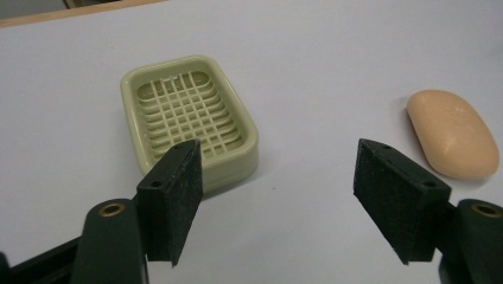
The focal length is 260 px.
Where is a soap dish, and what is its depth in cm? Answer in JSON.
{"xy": [189, 122], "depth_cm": 20.8}
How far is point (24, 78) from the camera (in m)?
0.258
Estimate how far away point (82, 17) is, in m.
0.331
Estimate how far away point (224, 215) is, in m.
0.180
